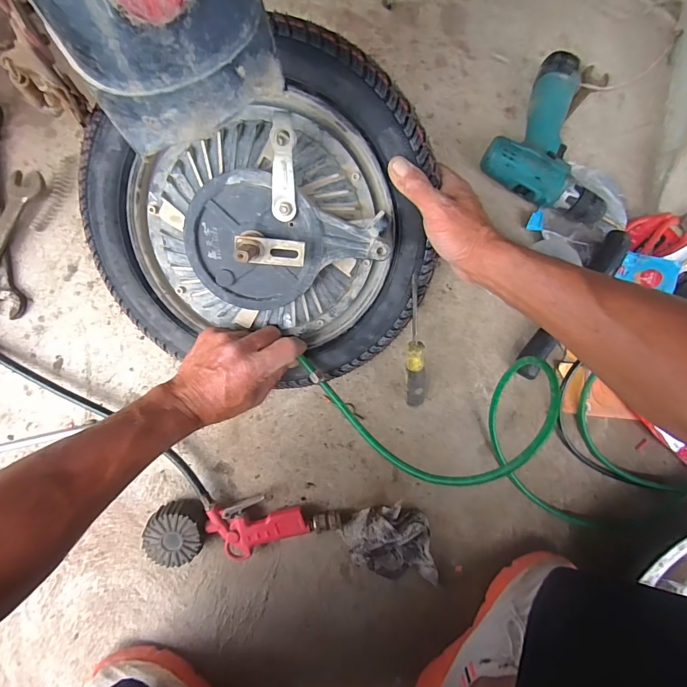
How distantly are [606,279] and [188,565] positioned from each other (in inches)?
22.37

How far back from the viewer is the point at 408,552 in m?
0.52

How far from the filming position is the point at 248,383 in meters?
0.37

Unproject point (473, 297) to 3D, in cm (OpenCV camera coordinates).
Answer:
(18.3, -6.5, 54.8)

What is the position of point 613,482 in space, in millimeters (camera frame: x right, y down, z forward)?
(401, 207, 575)

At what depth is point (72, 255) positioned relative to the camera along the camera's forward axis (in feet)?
1.62

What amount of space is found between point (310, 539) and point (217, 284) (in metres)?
0.36

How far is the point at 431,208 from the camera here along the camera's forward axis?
35.5 cm

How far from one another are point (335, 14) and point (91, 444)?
64.6cm

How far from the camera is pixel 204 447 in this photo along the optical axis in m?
0.50

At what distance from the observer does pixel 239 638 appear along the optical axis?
519 mm

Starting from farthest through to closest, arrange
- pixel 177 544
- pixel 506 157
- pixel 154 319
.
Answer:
pixel 506 157
pixel 177 544
pixel 154 319

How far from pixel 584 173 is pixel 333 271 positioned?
1.474 ft

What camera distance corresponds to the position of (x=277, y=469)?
51.4 cm

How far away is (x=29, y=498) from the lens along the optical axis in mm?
262

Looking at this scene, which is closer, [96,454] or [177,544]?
[96,454]

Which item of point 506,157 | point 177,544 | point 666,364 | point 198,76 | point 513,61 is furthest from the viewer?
point 513,61

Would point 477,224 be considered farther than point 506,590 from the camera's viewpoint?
No

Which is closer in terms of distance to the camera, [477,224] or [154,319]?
[477,224]

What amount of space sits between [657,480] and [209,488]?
0.63 meters

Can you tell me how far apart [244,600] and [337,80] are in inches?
24.04

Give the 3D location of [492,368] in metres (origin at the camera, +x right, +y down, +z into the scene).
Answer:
(0.209, 0.035, 0.543)

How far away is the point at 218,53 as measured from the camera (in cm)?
19.9
